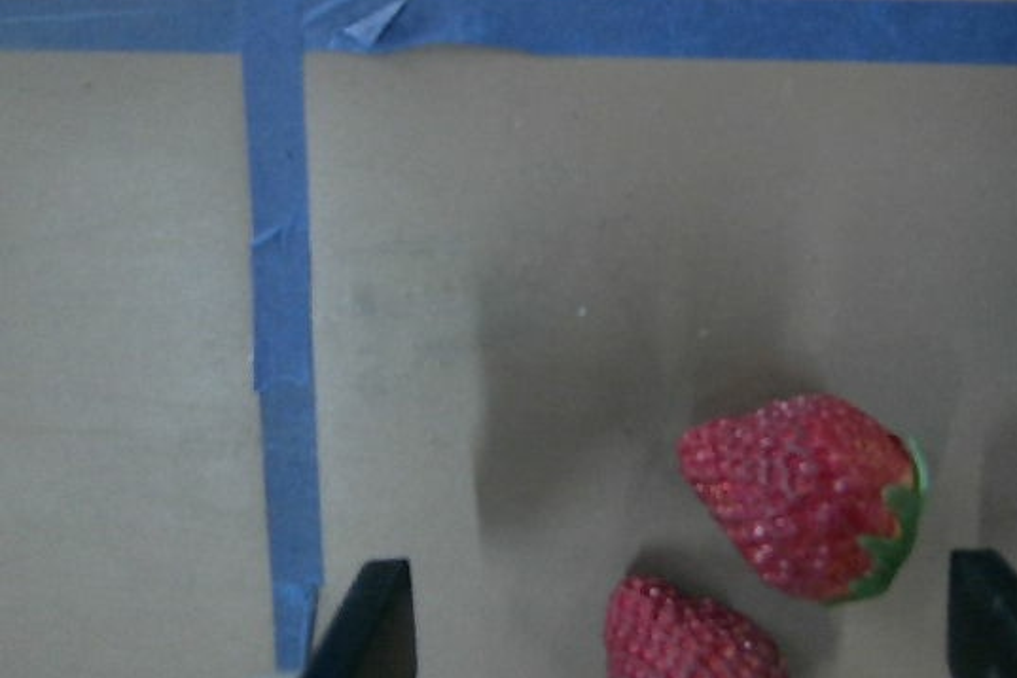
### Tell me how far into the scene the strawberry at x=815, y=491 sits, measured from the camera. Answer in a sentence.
Its depth is about 131 mm.

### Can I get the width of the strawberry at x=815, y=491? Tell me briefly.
Around 30 mm, I'd say.

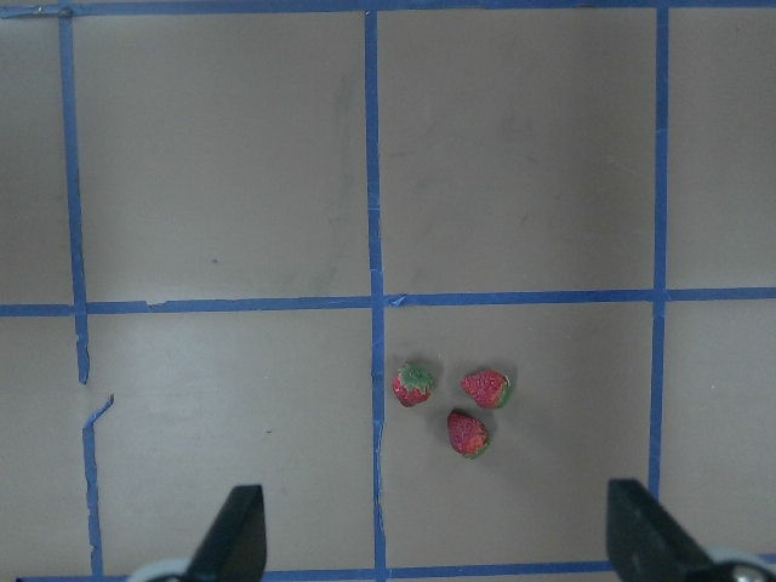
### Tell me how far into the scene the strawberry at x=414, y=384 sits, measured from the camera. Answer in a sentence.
Its depth is about 447 mm.

